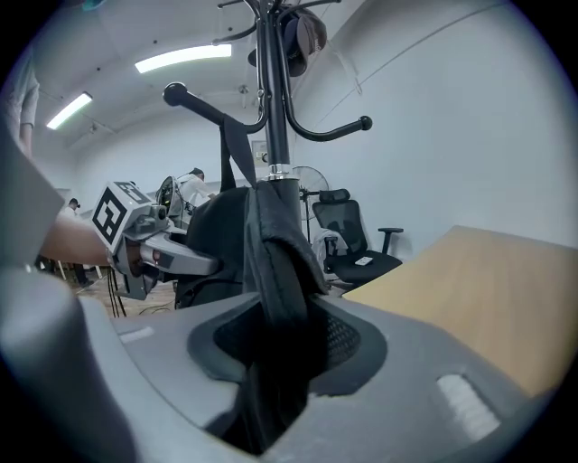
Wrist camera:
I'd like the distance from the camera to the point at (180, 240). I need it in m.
About 0.18 m from the camera.
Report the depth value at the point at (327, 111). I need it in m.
It's about 1.43 m away.
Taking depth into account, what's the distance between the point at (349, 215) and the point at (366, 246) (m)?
About 0.35 m apart.
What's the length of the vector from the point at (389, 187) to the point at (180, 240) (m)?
Somewhere around 1.33 m.
